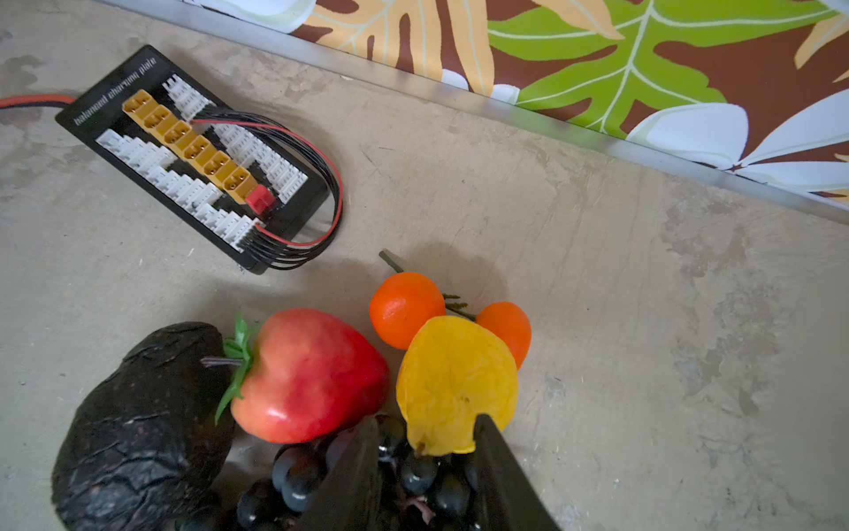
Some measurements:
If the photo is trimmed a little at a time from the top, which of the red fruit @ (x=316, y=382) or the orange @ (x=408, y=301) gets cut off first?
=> The orange
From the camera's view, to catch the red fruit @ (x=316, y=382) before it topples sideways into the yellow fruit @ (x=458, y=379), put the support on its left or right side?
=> Right
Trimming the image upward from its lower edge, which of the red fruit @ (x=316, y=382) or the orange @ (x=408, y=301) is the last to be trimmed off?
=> The orange
